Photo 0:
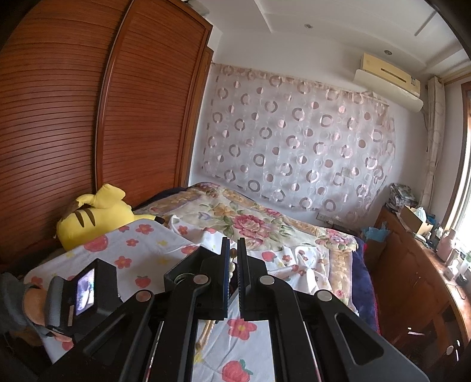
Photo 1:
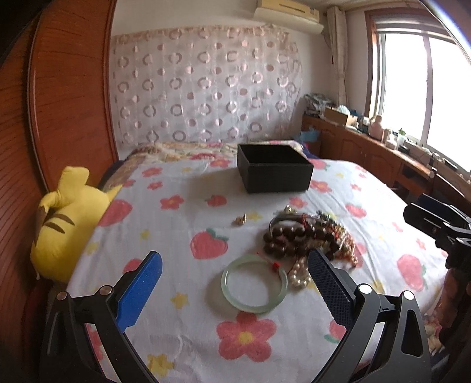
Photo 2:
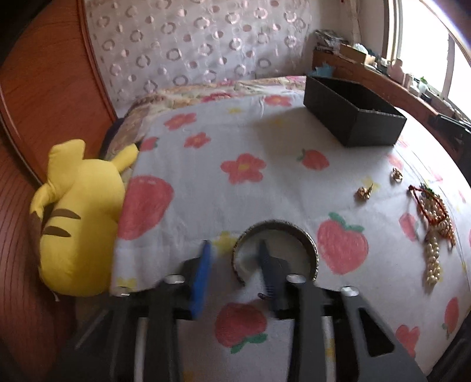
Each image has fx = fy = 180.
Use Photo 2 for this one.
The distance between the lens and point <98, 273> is 11.1 in.
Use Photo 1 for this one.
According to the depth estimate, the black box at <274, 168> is 11.9 in from the camera.
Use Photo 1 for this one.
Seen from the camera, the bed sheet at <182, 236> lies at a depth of 9.3 in.
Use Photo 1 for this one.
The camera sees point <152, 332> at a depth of 4.9 in.
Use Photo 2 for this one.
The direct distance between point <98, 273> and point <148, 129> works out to 12.3 in.
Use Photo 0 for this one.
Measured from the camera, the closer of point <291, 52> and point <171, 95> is point <171, 95>.
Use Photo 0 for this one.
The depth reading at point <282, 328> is 1.9 in.
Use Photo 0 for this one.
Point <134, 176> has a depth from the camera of 39.9 in.
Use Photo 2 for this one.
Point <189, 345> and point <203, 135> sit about 8.9 in from each other.
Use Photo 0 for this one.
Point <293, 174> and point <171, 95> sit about 59.3 in from each other.
